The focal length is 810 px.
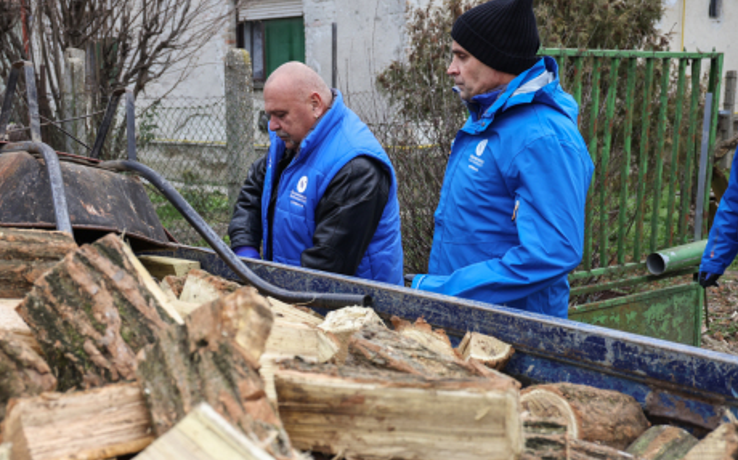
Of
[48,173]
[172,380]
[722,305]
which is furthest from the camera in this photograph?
[722,305]

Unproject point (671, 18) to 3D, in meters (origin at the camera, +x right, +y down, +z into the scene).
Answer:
(4.75, -3.33, 13.37)

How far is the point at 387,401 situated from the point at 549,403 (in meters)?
0.59

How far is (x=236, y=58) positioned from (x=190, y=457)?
534 centimetres

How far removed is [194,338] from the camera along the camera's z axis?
1.47 meters

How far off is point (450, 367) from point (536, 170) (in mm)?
1011

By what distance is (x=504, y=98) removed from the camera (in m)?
2.83

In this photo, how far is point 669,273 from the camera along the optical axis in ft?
16.0

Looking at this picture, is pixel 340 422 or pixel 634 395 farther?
pixel 634 395

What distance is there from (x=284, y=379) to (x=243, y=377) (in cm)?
14

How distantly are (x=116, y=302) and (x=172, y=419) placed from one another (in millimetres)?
429

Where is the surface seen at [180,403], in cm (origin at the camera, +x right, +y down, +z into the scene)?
(-33, 30, 139)

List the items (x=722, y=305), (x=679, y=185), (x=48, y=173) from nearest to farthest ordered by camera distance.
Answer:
1. (x=48, y=173)
2. (x=679, y=185)
3. (x=722, y=305)

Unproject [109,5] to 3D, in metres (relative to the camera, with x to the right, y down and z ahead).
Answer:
(-2.31, -2.00, 7.16)

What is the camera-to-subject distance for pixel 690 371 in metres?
1.87

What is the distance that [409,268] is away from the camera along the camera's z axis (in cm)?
599

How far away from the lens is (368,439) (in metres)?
1.54

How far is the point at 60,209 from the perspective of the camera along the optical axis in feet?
8.04

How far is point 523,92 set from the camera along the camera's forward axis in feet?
9.25

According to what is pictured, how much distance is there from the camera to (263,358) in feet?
5.53

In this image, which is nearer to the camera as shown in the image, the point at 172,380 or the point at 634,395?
the point at 172,380

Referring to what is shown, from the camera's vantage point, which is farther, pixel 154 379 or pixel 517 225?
pixel 517 225

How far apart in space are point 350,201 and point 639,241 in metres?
2.48
